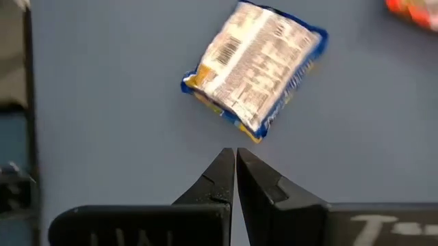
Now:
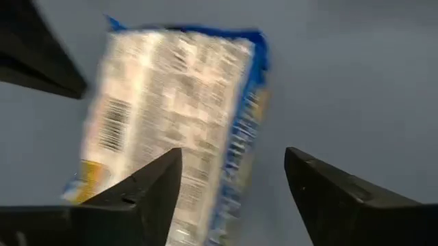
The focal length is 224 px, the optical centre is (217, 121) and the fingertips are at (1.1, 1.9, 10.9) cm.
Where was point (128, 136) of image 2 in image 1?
[235, 59]
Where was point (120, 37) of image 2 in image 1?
[248, 7]
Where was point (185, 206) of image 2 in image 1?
[255, 103]
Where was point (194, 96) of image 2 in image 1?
[281, 50]
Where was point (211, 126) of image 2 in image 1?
[285, 68]
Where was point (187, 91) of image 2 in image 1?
[278, 47]
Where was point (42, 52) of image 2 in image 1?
out of view
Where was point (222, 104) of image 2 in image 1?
[294, 60]
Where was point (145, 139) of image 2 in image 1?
[245, 63]
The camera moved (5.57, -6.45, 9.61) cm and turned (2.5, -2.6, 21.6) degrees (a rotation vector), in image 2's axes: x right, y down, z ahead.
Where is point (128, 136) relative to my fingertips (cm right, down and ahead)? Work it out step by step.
Same point in image 1: (235, 59)
Lens distortion: small
With the camera's turn undone = (235, 59) rotated by (-2.5, 2.6, -21.6) degrees = (223, 65)
Disparity in x = 223 − 128 = 95 px
Pixels from centre = 223 − 217 = 6 px
Depth = (focal length × move right − pixels from centre × move ahead) / disparity = (224 × 5.57 − 6 × 9.61) / 95 = (1247.68 − 57.66) / 95 = 1190.02 / 95 = 12.5 cm
Right of the camera = (x − centre x) × depth / focal length = (128 − 217) × 12.5 / 224 = -5.0 cm
Down from the camera = (y − centre y) × depth / focal length = (136 − 121) × 12.5 / 224 = 0.8 cm
Offset = (right, down, depth) − fingertips = (-5.0, 0.8, 12.5) − (1.1, 1.9, 10.9) = (-6.1, -1.1, 1.6) cm
Is that point where the fingertips would close? no
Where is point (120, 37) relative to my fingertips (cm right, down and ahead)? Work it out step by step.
Same point in image 1: (248, 7)
Lens distortion: small
With the camera's turn undone = (248, 7) rotated by (-2.5, 2.6, -21.6) degrees = (216, 13)
Disparity in x = 216 − 120 = 96 px
Pixels from centre = 216 − 217 = -1 px
Depth = (focal length × move right − pixels from centre × move ahead) / disparity = (224 × 5.57 − (-1) × 9.61) / 96 = (1247.68 − (-9.61)) / 96 = 1257.29 / 96 = 13.1 cm
Right of the camera = (x − centre x) × depth / focal length = (120 − 217) × 13.1 / 224 = -5.7 cm
Down from the camera = (y − centre y) × depth / focal length = (37 − 121) × 13.1 / 224 = -4.9 cm
Offset = (right, down, depth) − fingertips = (-5.7, -4.9, 13.1) − (1.1, 1.9, 10.9) = (-6.8, -6.8, 2.2) cm
Is that point where the fingertips would close? no
